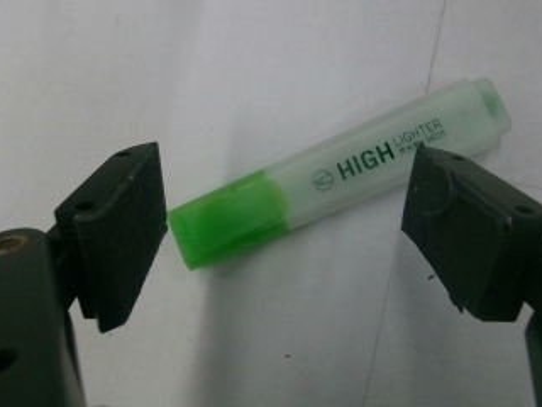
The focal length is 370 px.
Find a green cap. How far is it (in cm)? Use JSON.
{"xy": [232, 219], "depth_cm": 12.7}
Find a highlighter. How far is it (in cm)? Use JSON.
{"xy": [356, 165], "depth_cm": 12.3}
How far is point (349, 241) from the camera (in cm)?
13.6
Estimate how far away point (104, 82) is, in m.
0.151
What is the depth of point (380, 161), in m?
0.122
